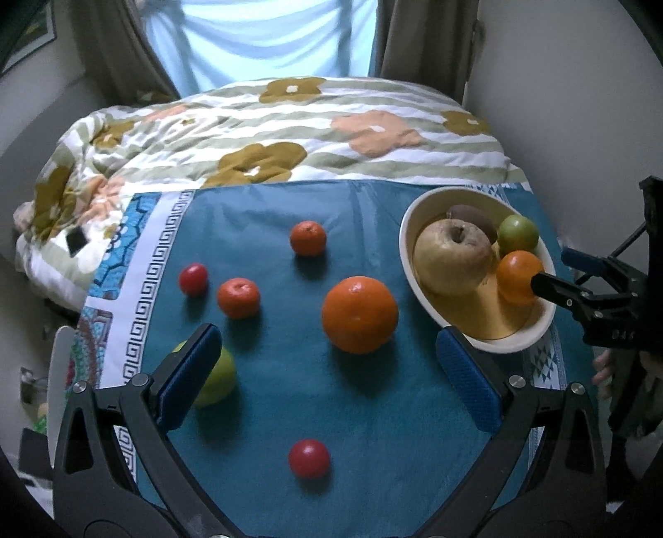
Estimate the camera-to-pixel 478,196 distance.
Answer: That's 27 cm.
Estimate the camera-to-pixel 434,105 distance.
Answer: That's 87 cm.
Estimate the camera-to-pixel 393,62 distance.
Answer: That's 103 cm.
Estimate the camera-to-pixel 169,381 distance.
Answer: That's 6 cm.
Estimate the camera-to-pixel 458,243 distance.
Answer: That's 19 cm.
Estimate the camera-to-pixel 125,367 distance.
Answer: That's 18 cm.
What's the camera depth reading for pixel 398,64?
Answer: Depth: 104 cm.
